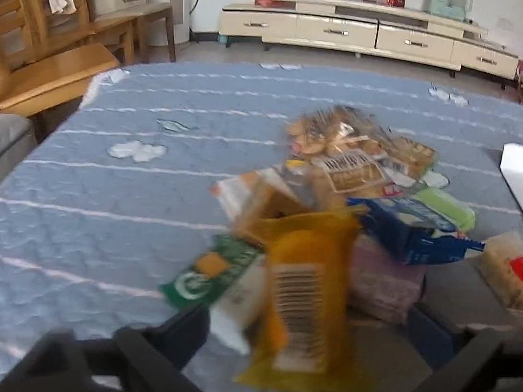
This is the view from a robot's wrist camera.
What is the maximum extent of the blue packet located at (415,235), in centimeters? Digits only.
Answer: 7.4
